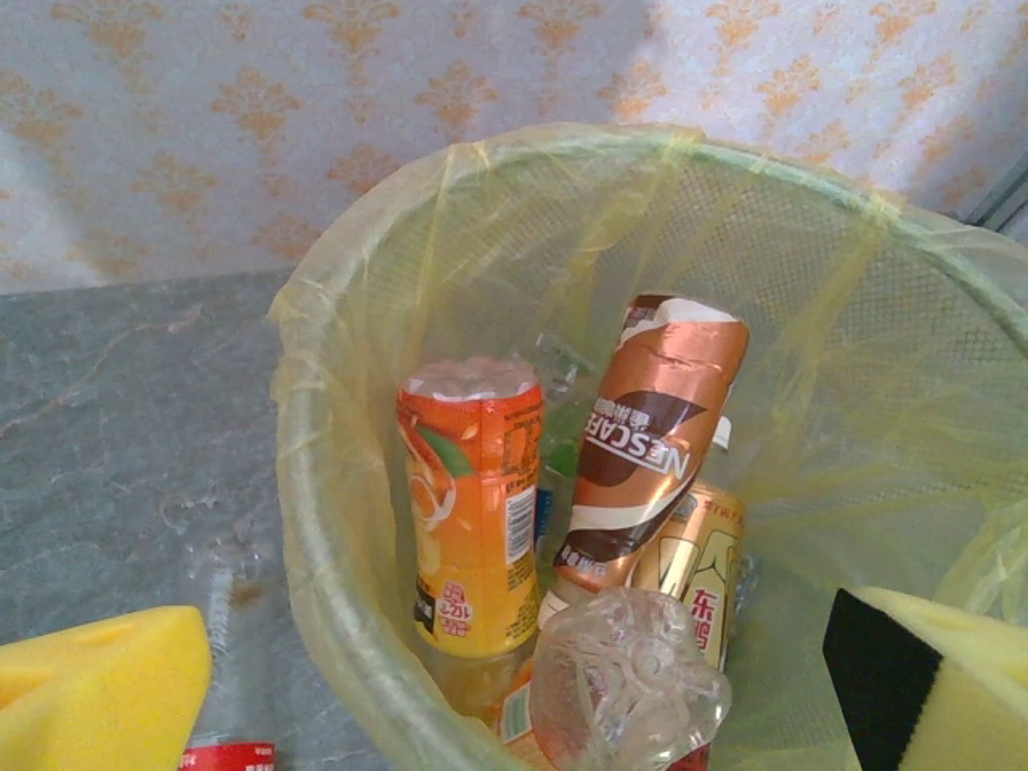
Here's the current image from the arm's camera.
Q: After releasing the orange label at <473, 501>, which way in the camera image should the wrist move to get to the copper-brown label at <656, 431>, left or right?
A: Right
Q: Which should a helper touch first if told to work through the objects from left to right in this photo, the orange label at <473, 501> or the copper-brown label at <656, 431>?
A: The orange label
